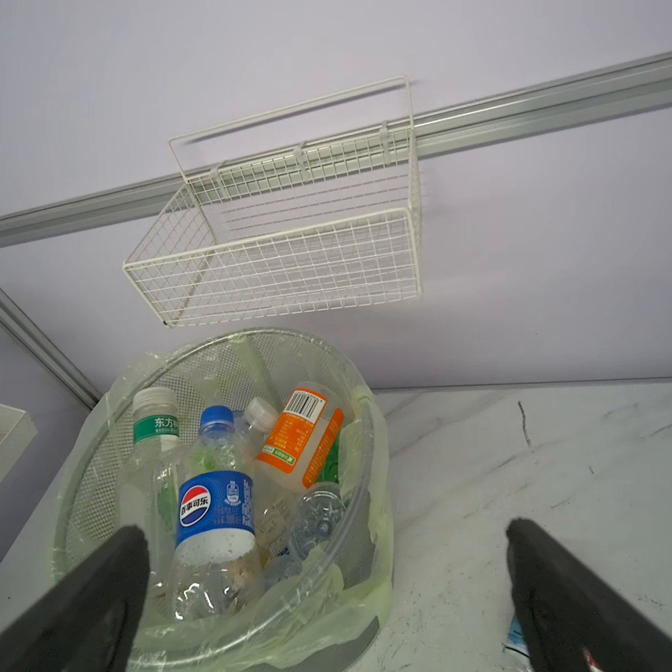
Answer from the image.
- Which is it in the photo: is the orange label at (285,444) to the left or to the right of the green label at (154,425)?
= right
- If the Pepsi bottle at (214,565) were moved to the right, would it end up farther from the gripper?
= Nope
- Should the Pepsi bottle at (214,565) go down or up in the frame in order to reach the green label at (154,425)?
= up
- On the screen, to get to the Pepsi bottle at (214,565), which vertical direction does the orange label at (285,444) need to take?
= down
